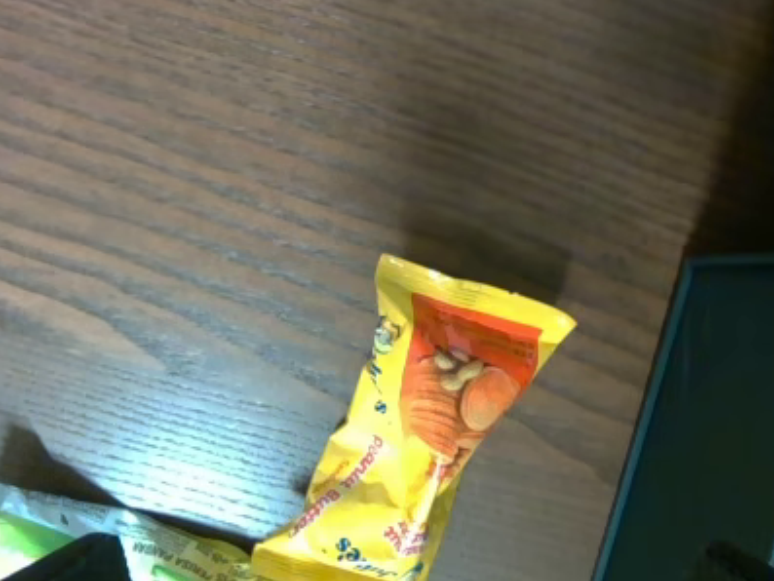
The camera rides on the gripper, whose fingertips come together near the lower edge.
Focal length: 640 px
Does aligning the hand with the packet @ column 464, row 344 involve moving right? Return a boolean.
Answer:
True
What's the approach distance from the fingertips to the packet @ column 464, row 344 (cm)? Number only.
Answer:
10
